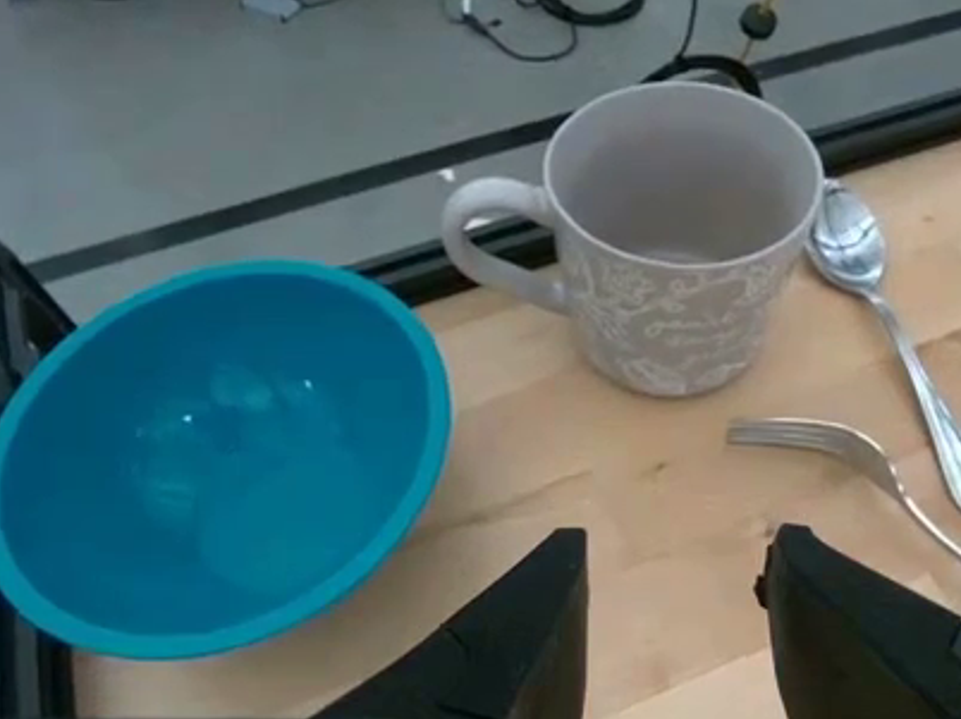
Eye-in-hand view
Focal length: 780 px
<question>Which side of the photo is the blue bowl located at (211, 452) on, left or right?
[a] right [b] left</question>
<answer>b</answer>
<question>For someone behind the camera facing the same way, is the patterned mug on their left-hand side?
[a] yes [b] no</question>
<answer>b</answer>
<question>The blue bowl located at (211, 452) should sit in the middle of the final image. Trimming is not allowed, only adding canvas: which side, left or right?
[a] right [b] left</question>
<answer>b</answer>
